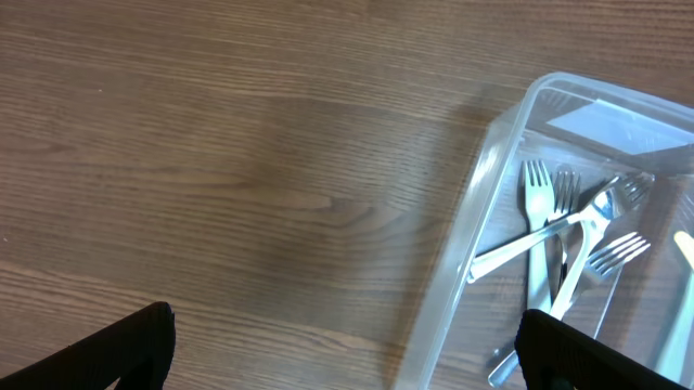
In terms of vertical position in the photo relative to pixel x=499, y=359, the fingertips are further up.
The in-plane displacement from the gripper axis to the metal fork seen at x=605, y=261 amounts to 238mm right and 125mm down.
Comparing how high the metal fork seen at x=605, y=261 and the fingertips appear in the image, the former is higher.
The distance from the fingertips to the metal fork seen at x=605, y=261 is 332mm.
